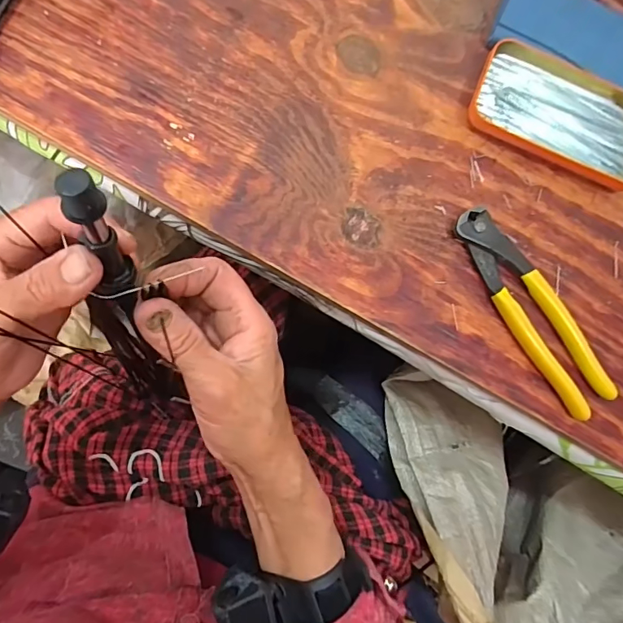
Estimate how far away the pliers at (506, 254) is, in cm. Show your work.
Edge pixels: (457, 217), (590, 411)
Actual size parallel to the image plane ≈ 16.9 cm
Size in pixels = √((590 - 457)² + (411 - 217)²) = 235 px
Focal length ≈ 470 px
Distance from the camera = focal length × actual size / size in pixels = 470 × 16.9 / 235 = 33.8 cm
